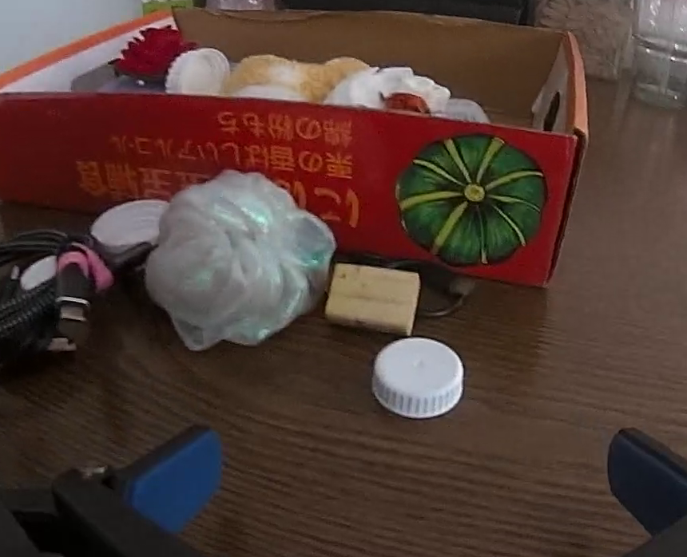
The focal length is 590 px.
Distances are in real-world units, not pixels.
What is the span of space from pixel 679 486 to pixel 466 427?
0.324 feet

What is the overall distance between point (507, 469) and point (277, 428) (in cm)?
7.4

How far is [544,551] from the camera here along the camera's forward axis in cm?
14.6

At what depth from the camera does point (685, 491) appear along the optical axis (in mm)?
87

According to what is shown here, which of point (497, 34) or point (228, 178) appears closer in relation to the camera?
point (228, 178)

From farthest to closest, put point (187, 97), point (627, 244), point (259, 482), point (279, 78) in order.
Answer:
point (279, 78)
point (627, 244)
point (187, 97)
point (259, 482)

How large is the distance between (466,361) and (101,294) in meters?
0.16

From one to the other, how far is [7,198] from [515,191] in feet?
0.97

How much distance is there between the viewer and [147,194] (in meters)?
0.28

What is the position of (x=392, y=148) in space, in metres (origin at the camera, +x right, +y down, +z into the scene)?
(0.019, -0.051, 0.228)

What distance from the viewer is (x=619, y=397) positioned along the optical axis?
0.632ft

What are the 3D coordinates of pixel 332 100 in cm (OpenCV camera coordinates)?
(-0.7, -9.2, 30.1)

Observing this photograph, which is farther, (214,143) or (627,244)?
(627,244)

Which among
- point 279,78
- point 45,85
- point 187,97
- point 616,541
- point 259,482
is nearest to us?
point 616,541

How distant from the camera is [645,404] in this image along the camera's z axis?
189 mm

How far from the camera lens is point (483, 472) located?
0.17 metres

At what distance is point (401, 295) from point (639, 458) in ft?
0.40

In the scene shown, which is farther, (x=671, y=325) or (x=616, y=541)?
(x=671, y=325)

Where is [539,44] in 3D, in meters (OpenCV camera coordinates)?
(0.138, -0.172, 0.390)

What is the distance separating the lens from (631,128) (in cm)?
42.6

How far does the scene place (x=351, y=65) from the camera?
0.34 meters

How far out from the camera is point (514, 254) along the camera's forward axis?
23.9cm

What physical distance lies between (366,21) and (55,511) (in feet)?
1.37
